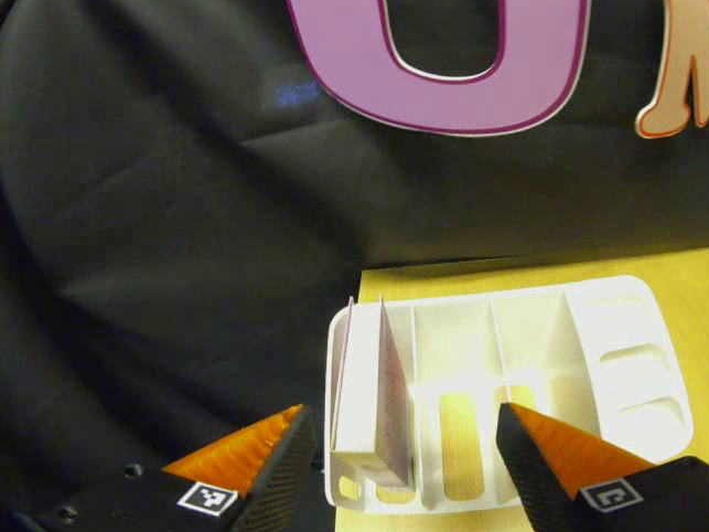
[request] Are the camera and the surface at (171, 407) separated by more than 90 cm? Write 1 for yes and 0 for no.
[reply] 0
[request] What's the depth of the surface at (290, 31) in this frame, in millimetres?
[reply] roughly 252 mm
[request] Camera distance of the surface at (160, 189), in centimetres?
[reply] roughly 36.2 cm
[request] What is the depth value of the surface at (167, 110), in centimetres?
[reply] roughly 30.4 cm
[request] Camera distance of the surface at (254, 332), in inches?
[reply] roughly 22.1 in
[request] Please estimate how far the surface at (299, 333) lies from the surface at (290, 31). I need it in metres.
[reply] roughly 0.525 m
